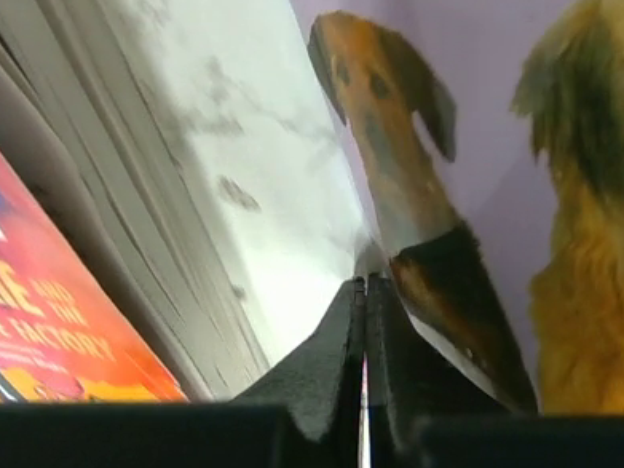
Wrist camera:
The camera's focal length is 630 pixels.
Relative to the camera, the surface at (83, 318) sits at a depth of 14.9 cm.
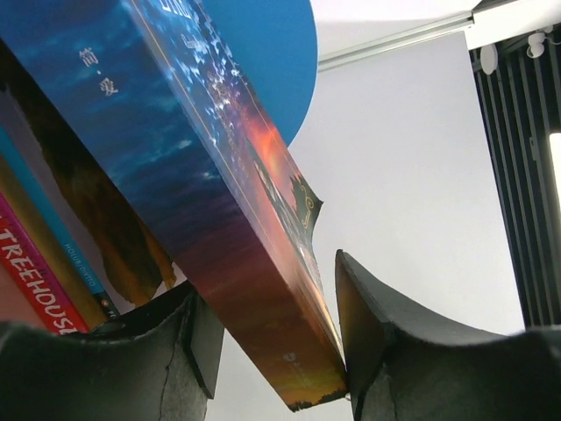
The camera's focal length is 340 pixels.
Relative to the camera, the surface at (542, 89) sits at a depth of 197.5 cm.
